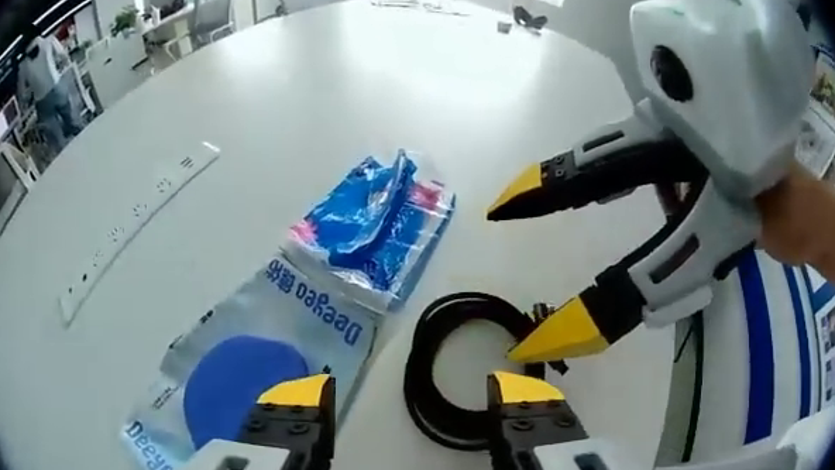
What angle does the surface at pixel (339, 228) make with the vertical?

75°.

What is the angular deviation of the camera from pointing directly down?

37°.

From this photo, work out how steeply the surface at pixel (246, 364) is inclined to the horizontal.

2°.

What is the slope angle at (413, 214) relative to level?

9°.

